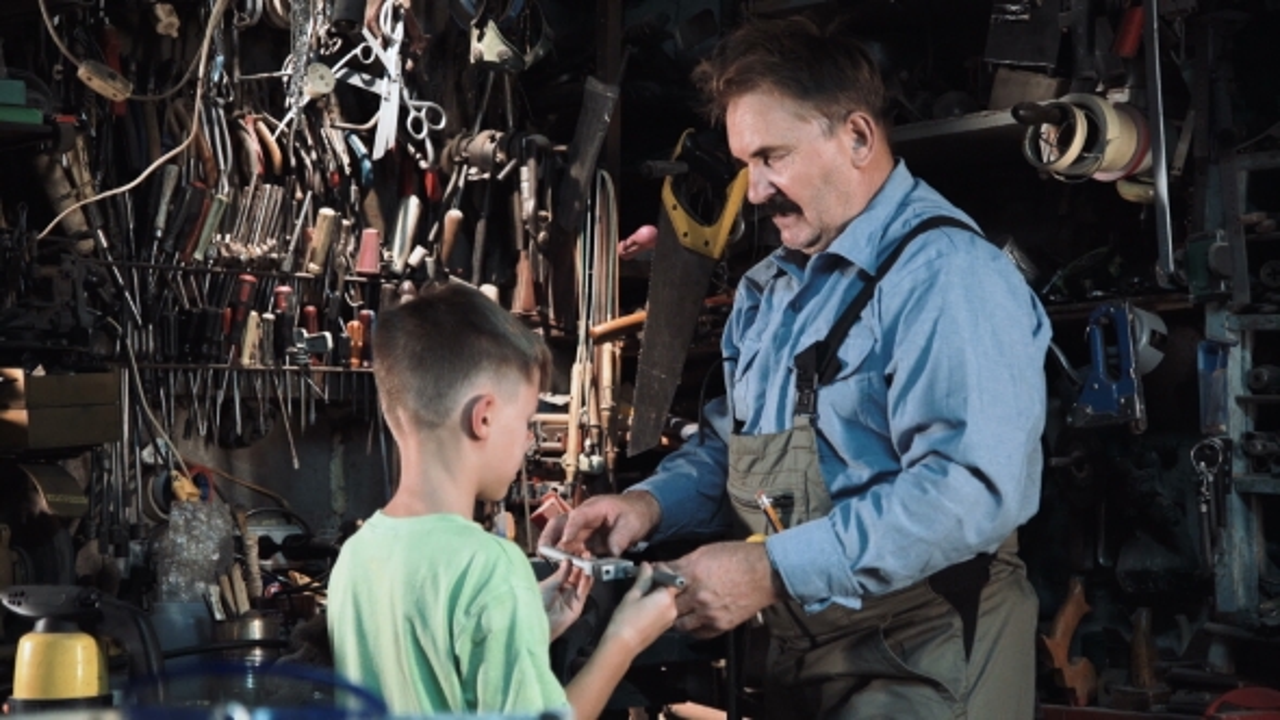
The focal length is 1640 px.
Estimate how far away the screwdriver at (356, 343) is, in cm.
428.9
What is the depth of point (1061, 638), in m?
3.680
